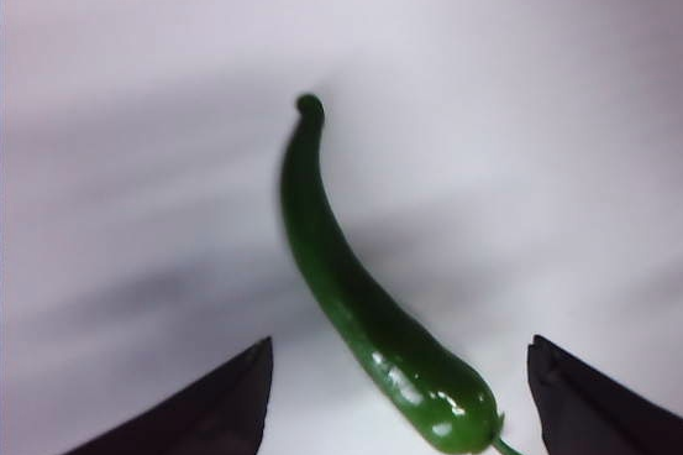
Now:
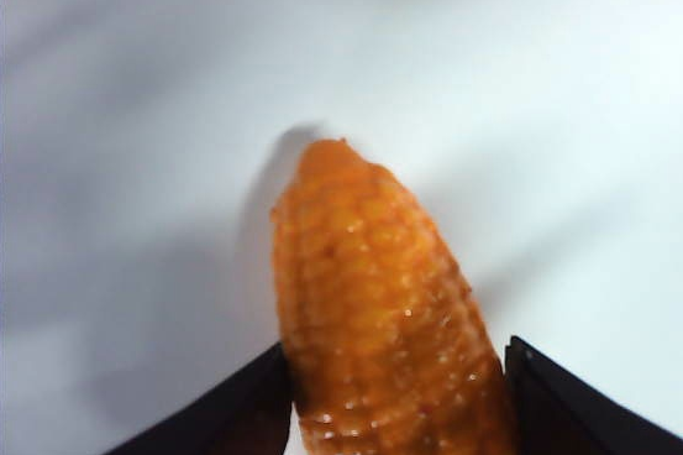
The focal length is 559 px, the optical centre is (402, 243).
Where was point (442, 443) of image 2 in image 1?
out of view
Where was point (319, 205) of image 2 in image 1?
out of view
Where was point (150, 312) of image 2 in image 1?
out of view
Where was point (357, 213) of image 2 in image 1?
out of view
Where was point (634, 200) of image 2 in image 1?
out of view
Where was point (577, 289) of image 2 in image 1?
out of view
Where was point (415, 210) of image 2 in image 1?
out of view
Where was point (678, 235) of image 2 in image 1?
out of view
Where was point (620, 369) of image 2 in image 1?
out of view
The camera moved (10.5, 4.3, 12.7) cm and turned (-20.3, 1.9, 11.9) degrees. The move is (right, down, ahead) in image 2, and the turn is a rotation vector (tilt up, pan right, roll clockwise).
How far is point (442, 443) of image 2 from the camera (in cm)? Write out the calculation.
Same point in image 1: out of view, so can't triangulate
Depth by eye ≈ 11.0 cm
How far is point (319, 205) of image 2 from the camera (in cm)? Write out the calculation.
Same point in image 1: out of view, so can't triangulate
Depth by eye ≈ 11.7 cm
